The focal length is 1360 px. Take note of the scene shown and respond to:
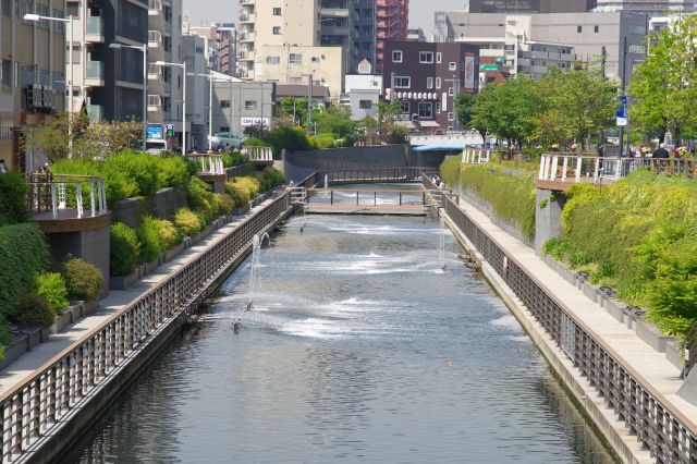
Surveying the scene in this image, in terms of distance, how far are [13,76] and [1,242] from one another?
4071 cm

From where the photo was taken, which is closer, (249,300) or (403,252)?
(249,300)

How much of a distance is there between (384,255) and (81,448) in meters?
41.1

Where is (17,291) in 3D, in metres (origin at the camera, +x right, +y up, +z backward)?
(-7.97, -1.43, -32.72)

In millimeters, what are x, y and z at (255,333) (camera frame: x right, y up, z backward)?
(-2833, -3098, -41281)

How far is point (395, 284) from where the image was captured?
179 feet

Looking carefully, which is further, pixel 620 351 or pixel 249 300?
pixel 249 300

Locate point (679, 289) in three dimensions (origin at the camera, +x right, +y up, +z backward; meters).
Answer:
(7.28, -1.26, -29.89)

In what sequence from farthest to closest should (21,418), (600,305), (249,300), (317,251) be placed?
(317,251) > (249,300) > (600,305) > (21,418)

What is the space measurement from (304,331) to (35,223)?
9.21 meters

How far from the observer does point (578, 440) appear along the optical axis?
92.5 feet

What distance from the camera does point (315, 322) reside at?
4359 cm

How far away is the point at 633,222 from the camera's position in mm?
41094

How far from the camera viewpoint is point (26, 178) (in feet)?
140

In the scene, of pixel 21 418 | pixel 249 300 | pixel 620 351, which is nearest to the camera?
pixel 21 418

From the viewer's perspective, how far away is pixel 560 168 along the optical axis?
58031 millimetres

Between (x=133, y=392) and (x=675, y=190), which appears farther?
(x=675, y=190)

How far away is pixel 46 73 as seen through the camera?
78375 mm

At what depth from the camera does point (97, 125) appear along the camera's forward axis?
7081 cm

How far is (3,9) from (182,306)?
31.4 meters

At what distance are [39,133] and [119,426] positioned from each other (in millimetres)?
37889

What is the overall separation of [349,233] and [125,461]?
5394 centimetres

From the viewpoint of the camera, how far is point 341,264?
62.4m
